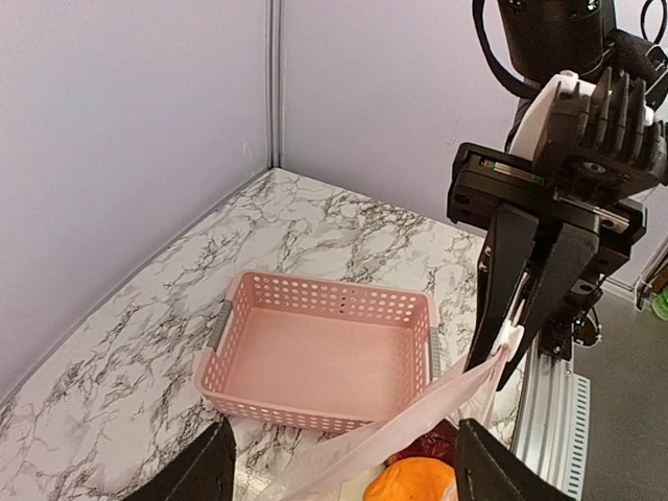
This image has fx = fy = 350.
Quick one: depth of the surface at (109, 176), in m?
0.502 m from the camera.
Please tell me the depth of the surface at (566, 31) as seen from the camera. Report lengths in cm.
The camera is 12.0 cm from the surface at (566, 31).
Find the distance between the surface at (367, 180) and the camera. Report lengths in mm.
Looks like 863 mm.
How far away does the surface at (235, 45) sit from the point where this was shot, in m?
I'd say 0.644 m.
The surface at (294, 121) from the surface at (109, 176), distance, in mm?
Around 500 mm, point to point.
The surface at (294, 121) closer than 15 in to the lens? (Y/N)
N
